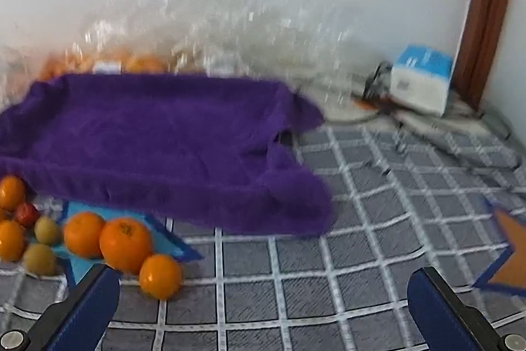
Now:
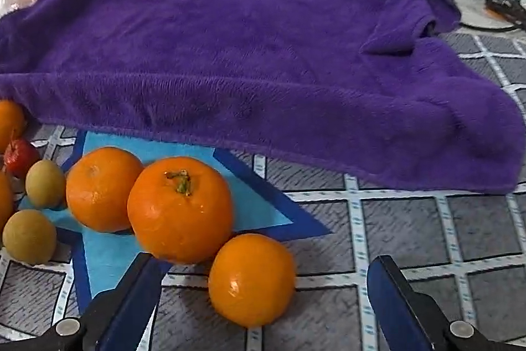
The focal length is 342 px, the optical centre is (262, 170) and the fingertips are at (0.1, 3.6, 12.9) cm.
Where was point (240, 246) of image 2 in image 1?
[153, 259]
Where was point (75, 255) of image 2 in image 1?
[66, 271]
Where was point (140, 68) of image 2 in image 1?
[100, 162]
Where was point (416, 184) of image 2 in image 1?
[256, 232]
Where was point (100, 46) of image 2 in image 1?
[74, 143]
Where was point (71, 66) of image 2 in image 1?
[55, 156]
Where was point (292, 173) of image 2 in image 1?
[186, 228]
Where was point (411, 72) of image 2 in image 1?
[263, 166]
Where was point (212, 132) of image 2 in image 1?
[144, 205]
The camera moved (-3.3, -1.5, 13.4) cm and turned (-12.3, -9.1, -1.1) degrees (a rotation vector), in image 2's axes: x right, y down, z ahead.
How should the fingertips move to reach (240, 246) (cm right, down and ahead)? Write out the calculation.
Match in image 1: (153, 259)
Lens distortion: too large to triangulate
Estimated depth ≈ 11.5 cm
Right of the camera = (x - centre x) · depth / focal length = (240 - 262) · 11.5 / 342 = -0.7 cm
Down from the camera = (y - centre y) · depth / focal length = (246 - 170) · 11.5 / 342 = 2.6 cm
Offset = (right, down, depth) - fingertips = (-0.7, 2.6, 11.5) - (0.1, 3.6, 12.9) = (-0.8, -1.0, -1.4) cm
If I closed now, would that point be between the fingertips? maybe
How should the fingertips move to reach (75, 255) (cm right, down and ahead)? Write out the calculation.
Match in image 1: (66, 271)
Lens distortion: too large to triangulate
Estimated depth ≈ 14.1 cm
Right of the camera ≈ -8.9 cm
Down from the camera ≈ 4.1 cm
Offset = (right, down, depth) - fingertips = (-8.9, 4.1, 14.1) - (0.1, 3.6, 12.9) = (-9.0, 0.5, 1.2) cm
If I closed now, would that point be between the fingertips? no
